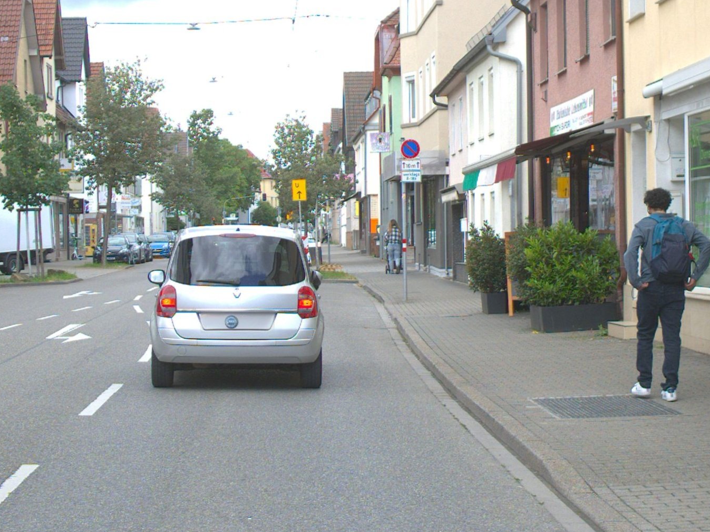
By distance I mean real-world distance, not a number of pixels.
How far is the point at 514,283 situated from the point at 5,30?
161 ft

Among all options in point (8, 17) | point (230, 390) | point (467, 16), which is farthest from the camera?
point (8, 17)

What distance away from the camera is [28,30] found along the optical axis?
7499 cm

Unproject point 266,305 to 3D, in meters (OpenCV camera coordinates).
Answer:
(-0.81, 0.36, 16.49)

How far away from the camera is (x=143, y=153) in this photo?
7764cm

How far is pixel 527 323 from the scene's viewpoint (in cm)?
2738

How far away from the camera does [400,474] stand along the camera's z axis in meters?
11.4

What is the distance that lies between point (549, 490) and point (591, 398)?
15.7 feet

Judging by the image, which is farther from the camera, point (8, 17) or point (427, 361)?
point (8, 17)

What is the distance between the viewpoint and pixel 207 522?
9.46m

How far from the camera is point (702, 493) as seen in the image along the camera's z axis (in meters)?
10.3

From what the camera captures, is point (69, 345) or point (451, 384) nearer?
point (451, 384)

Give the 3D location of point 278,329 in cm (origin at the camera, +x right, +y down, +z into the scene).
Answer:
(-70, 58, 1653)

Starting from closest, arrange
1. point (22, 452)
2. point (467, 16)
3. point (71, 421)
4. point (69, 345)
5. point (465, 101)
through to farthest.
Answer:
point (22, 452), point (71, 421), point (69, 345), point (465, 101), point (467, 16)

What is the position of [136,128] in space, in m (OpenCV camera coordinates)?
(-9.26, -5.83, 76.46)

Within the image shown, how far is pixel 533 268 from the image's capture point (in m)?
24.4

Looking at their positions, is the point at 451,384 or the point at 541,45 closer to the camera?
the point at 451,384

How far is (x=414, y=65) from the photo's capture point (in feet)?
242

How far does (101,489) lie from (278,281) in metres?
6.06

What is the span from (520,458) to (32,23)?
215ft

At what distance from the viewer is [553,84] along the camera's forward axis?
31.5 meters

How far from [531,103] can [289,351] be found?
67.8 feet

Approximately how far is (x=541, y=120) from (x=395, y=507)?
26.8 metres
